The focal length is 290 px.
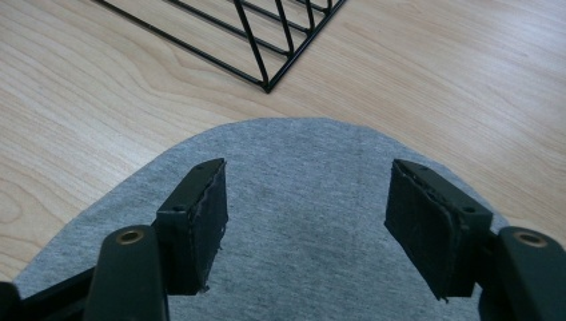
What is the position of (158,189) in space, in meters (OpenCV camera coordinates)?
(-0.060, 0.014, 0.140)

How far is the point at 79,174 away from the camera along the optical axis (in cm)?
14.5

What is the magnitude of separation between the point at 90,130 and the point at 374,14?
0.730 ft

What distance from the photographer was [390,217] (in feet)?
0.314

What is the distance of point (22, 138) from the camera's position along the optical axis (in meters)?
0.151

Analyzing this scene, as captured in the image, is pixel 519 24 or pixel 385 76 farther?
pixel 519 24

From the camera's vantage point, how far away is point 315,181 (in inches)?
6.05

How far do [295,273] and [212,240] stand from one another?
6.2 cm

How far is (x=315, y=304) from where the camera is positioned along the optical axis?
0.411 ft

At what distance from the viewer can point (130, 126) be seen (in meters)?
0.161

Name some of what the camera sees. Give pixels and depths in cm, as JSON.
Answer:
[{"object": "grey beanie", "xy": [301, 221], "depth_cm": 14.2}]

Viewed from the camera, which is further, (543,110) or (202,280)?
(543,110)

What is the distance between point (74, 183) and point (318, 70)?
0.157 metres

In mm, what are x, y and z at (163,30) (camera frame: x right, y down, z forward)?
(-83, -91, 201)

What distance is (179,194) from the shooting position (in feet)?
0.244

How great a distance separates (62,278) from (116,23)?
0.167 meters

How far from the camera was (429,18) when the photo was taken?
242mm

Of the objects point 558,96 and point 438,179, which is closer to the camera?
point 438,179
